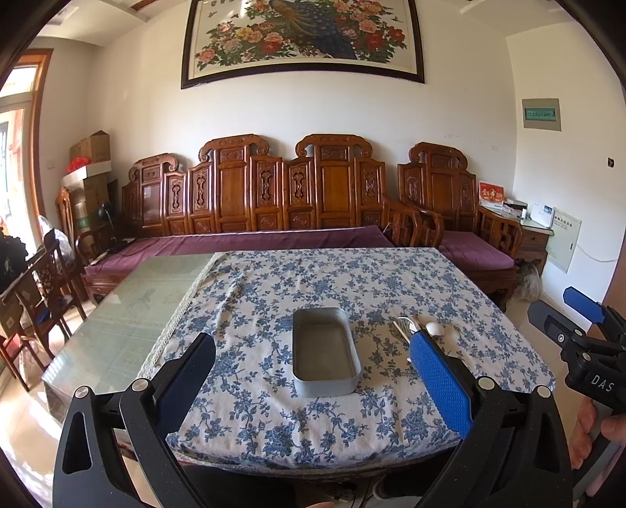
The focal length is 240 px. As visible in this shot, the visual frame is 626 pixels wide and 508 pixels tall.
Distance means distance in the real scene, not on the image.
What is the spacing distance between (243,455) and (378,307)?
0.503 meters

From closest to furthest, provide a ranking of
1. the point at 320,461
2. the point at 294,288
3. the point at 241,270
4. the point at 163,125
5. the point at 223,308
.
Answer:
the point at 320,461 < the point at 223,308 < the point at 294,288 < the point at 241,270 < the point at 163,125

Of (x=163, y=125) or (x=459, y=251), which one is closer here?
(x=459, y=251)

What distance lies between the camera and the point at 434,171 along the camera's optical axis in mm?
1521

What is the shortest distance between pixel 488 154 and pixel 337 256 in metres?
1.756

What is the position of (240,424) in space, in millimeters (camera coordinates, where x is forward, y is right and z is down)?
(336, -124, 275)

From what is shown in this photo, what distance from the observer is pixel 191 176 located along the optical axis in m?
1.522

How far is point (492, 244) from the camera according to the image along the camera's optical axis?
1361 millimetres

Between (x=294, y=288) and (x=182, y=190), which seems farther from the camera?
(x=182, y=190)

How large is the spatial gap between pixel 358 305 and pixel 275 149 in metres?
1.324

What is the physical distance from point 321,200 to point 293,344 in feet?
4.191

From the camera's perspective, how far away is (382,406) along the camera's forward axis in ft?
1.218

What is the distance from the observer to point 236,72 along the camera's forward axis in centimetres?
123.5

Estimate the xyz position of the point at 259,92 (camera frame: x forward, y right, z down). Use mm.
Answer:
(1336, -372, -1221)

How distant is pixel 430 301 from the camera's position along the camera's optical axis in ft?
2.153

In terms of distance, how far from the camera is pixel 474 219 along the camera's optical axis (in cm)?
156.9

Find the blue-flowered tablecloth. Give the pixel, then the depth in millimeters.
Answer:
(333, 285), 751 millimeters

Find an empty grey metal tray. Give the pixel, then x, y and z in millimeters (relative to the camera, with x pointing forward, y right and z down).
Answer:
(325, 350), at (507, 28, 186)

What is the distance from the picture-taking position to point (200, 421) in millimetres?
330
